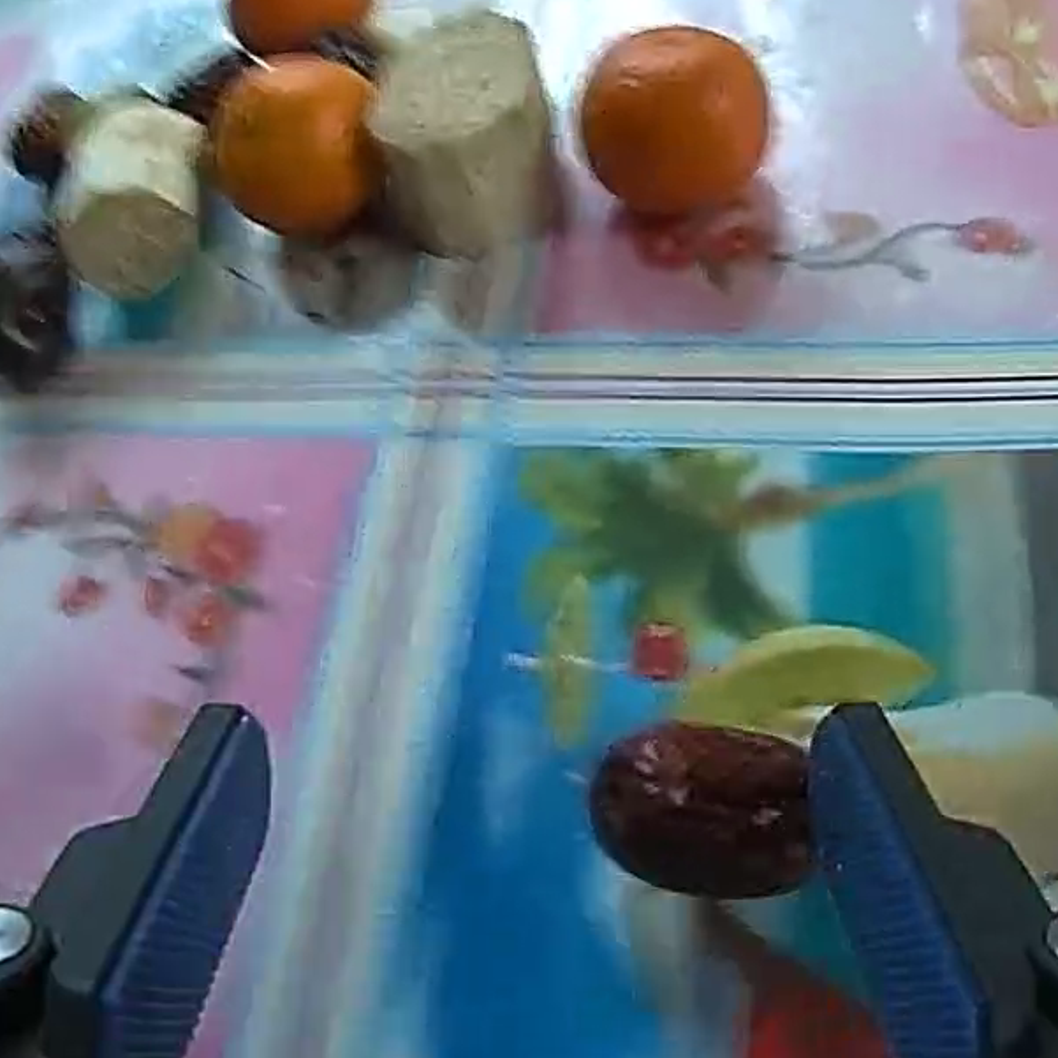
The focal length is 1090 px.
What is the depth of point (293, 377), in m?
0.197
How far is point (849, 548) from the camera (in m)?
0.155
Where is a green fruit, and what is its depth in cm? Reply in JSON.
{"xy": [814, 664], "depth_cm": 14.6}
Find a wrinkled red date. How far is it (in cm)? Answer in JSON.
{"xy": [697, 807], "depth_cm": 12.1}
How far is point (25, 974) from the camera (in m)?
0.070
